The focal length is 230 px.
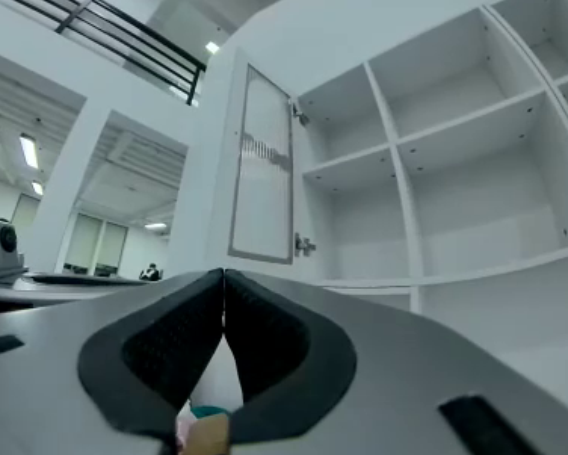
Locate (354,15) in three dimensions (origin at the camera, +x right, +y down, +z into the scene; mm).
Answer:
(477, -1127, 946)

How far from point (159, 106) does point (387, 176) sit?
1.827 m

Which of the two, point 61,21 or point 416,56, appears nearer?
point 416,56

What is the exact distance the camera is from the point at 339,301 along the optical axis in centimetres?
8.9

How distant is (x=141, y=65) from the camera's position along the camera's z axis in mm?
1556

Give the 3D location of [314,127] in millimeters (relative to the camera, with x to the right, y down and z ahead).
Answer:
(131, -371, 829)

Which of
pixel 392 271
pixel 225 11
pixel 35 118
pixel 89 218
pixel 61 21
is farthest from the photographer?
pixel 89 218

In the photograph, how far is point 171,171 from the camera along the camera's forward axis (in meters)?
2.397

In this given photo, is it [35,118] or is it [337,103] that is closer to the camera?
[337,103]

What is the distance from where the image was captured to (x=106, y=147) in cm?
185.8

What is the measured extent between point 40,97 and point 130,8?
1.491 meters

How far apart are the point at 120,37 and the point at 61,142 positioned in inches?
59.35

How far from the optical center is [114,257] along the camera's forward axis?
4750mm

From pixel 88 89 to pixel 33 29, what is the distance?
2.492ft

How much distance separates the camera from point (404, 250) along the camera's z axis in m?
0.698

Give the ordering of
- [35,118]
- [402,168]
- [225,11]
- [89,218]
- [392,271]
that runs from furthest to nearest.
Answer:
[89,218] > [225,11] > [35,118] > [392,271] > [402,168]

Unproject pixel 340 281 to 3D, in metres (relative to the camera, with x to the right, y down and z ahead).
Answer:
(0.134, 0.129, 0.567)

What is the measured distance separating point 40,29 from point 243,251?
89.34 inches

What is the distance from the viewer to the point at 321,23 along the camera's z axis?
109.8 cm

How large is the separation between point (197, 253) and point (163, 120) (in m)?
1.173

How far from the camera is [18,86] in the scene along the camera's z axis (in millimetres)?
913

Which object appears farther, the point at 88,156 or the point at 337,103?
the point at 88,156

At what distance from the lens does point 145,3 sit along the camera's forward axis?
153.7 cm
